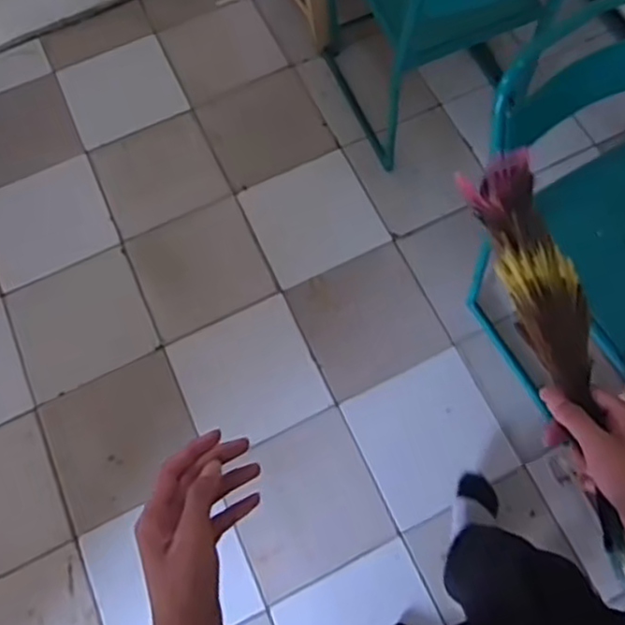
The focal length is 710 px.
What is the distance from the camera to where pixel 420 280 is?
165.1cm

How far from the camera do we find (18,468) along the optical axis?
1.581 m

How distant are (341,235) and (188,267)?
0.370 m

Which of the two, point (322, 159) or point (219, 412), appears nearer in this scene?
point (219, 412)

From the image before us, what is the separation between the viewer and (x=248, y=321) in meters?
1.647

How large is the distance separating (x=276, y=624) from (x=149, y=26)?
5.020 ft

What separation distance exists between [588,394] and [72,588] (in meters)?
1.234

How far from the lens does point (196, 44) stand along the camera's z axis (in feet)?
6.526

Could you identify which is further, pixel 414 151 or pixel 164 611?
pixel 414 151

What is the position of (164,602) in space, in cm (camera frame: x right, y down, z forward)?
(-9.8, 19.3, 51.5)

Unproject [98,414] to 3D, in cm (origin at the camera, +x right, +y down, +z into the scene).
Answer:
(-45.4, 21.1, 160.3)

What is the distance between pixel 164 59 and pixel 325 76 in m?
0.446

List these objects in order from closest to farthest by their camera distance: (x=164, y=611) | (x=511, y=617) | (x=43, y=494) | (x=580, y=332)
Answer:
(x=164, y=611) → (x=580, y=332) → (x=511, y=617) → (x=43, y=494)

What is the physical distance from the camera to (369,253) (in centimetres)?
166.7

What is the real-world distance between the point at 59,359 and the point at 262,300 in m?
0.465

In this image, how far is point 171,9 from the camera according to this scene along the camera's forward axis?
77.09 inches

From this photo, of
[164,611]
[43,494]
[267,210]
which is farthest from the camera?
[267,210]

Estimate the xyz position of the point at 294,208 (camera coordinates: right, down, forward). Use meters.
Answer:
(-0.042, -0.261, 1.729)

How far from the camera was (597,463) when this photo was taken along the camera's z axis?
0.569m

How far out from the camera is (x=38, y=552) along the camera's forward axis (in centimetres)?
153.2

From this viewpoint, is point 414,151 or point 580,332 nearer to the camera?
point 580,332

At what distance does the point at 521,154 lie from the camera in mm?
668

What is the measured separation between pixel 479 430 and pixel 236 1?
135.0 cm
